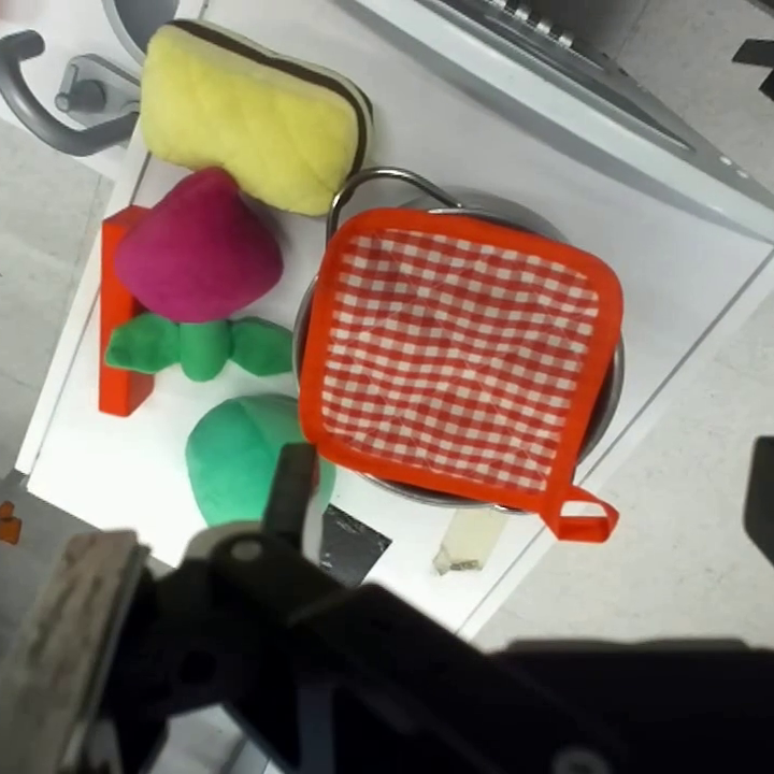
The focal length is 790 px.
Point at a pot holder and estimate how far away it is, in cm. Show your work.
Location: (466, 313)
Endpoints: (310, 322), (594, 400)
Apparent size = sqrt((594 - 310)^2 + (400 - 322)^2) = 295 px
True size ≈ 10.7 cm
Distance from the camera = focal length * true size / apparent size = 790 * 10.7 / 295 = 28.7 cm
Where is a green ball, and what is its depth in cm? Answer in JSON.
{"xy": [246, 428], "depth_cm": 33.5}
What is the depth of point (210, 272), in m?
0.298
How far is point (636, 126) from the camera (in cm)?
28.1
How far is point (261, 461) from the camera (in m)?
0.329
